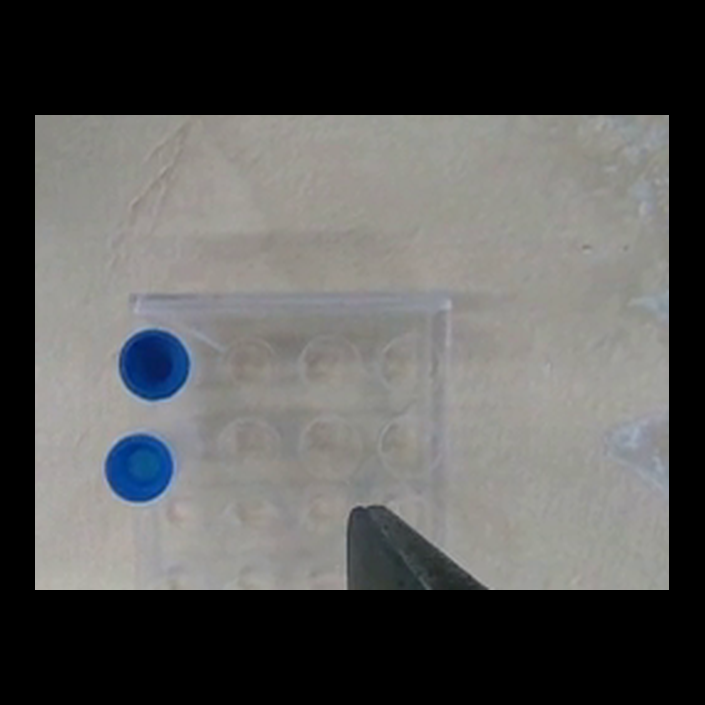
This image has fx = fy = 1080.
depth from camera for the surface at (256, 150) approximately 28.7 centimetres
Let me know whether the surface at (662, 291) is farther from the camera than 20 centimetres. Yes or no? yes
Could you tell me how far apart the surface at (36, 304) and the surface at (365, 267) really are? approximately 8.8 centimetres
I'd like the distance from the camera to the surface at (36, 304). approximately 28.1 centimetres
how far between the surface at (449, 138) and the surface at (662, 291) approximately 6.9 centimetres
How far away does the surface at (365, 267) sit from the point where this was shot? approximately 29.0 centimetres
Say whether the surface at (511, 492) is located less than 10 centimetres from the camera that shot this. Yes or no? no
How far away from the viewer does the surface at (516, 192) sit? approximately 29.3 centimetres
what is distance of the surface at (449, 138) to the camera approximately 29.1 centimetres
